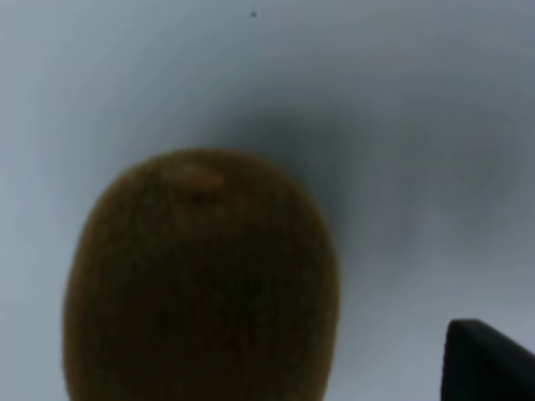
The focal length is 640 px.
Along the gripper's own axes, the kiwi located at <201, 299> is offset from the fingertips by 0.1 inches to the left, 0.5 inches up and 0.1 inches forward.
